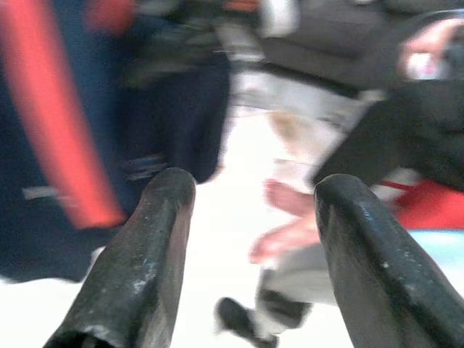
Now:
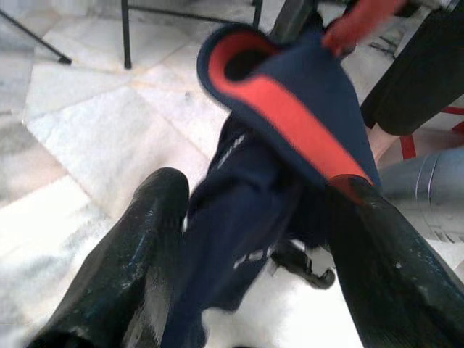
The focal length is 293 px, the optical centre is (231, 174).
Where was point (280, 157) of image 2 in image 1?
moved
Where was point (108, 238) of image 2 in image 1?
on the gripper
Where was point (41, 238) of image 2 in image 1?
out of view
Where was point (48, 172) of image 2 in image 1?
out of view
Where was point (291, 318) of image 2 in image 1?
out of view
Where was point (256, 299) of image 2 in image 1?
out of view
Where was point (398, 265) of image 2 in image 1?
on the gripper
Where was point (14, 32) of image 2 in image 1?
out of view
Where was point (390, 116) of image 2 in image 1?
hidden
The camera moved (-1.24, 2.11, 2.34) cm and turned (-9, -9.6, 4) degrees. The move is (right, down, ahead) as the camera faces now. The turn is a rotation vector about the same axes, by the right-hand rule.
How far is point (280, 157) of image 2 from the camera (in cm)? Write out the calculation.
Same point in image 1: it moved, so can't triangulate
Depth ≈ 11.1 cm
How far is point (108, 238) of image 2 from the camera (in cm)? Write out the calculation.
Same point in image 1: it moves with the camera, so can't triangulate
Depth ≈ 6.3 cm
